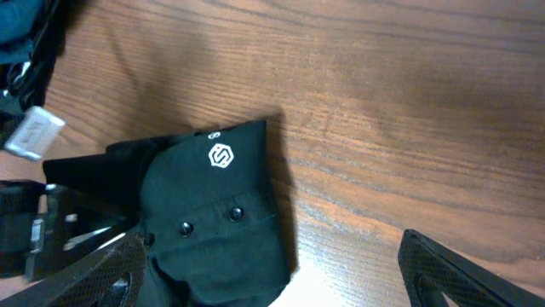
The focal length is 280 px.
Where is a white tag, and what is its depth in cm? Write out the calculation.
Position in the image: (29, 141)
Endpoints: (20, 156), (49, 112)
Size in the image = √((49 − 20)² + (156 − 112)²) = 53 px
True size ≈ 4.1 cm
Distance = focal length × true size / size in the image = 280 × 4.1 / 53 = 21.7 cm
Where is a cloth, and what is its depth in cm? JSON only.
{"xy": [190, 178], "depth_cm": 25.4}
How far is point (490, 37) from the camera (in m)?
0.24
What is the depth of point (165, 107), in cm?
34.3
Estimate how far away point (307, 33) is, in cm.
29.9
